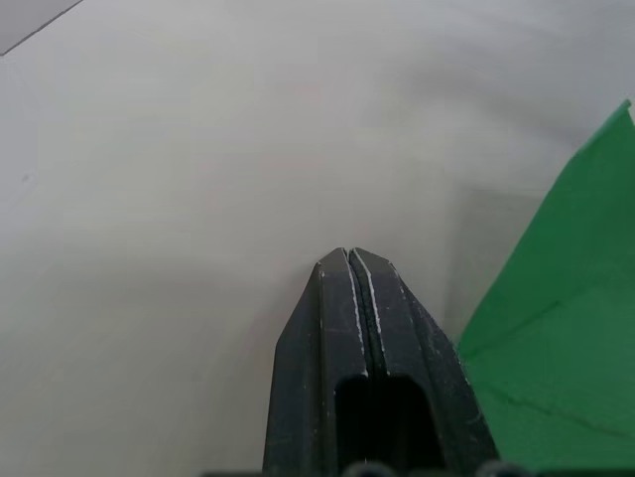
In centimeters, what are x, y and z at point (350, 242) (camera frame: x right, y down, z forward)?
(0.9, 0.1, 10.8)

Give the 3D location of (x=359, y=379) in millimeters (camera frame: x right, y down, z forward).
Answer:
(6, 21, 57)

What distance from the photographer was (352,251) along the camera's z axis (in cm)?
8.5

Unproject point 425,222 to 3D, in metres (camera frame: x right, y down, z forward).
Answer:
(0.031, -0.004, 0.113)

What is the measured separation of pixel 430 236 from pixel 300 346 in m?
0.061

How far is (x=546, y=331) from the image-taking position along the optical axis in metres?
0.093

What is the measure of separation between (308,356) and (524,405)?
0.178ft

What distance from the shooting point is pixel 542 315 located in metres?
0.095

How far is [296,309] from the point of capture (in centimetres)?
7.2

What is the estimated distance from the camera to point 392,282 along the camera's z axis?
0.073m

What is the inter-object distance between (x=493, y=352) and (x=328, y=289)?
46 mm

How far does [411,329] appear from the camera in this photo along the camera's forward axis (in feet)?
0.211

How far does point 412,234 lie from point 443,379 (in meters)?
0.056

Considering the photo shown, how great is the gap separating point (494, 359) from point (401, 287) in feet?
0.115

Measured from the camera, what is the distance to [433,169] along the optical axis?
0.407 ft

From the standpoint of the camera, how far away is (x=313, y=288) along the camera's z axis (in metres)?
0.075

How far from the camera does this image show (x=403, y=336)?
0.063 meters
